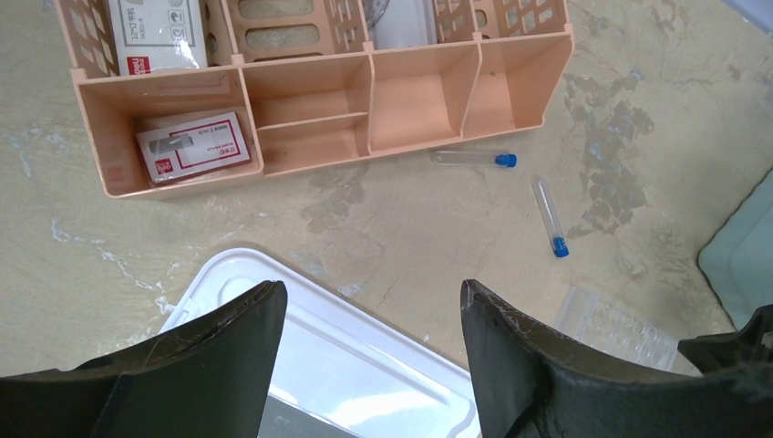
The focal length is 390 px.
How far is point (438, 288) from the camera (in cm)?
36.5
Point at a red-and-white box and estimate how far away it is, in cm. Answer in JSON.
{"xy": [191, 148], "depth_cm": 28.3}
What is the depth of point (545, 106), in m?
0.336
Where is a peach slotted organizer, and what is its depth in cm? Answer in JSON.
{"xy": [336, 100], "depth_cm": 32.0}
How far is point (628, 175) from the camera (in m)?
0.430
